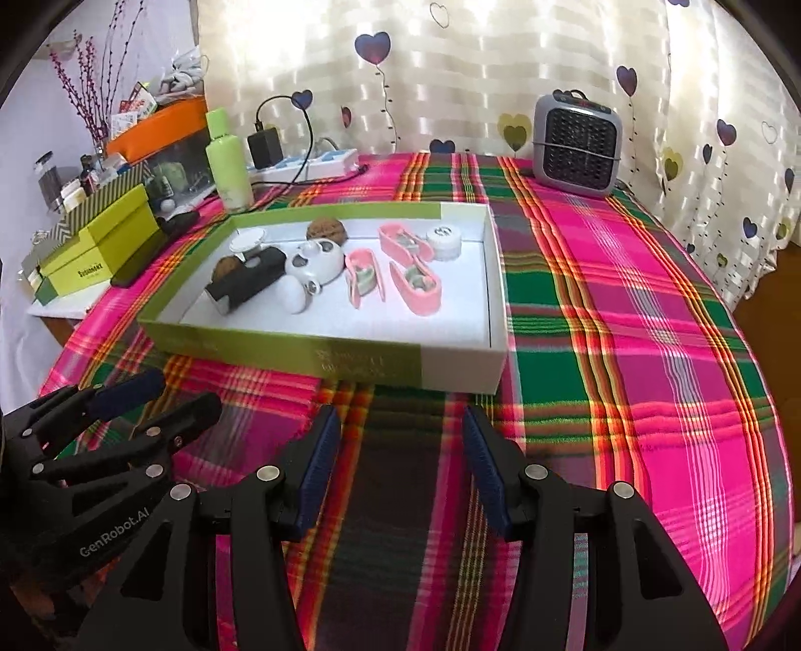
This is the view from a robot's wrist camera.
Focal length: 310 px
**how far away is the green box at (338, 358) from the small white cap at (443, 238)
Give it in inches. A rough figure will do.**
5 in.

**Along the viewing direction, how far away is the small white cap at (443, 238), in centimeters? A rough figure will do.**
21 cm.

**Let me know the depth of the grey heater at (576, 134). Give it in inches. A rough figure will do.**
10 in.

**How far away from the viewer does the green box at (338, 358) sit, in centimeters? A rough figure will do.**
14 cm.

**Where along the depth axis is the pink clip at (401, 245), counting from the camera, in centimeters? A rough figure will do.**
22 cm.

